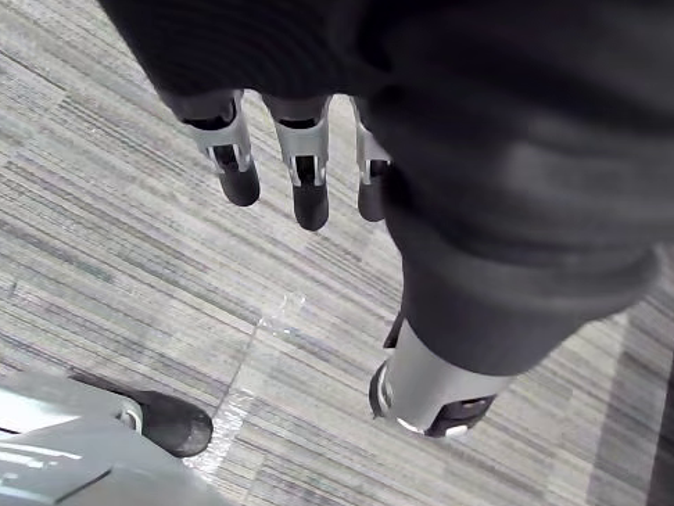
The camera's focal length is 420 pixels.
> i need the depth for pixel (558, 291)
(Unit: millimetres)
65 millimetres.
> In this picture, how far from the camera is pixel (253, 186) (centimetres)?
18.3 centimetres.
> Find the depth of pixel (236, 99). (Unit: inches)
5.1 inches.
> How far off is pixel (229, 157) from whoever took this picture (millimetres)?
157 millimetres.
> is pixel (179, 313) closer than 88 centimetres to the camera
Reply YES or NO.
YES.
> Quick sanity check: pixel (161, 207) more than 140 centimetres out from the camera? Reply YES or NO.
NO.
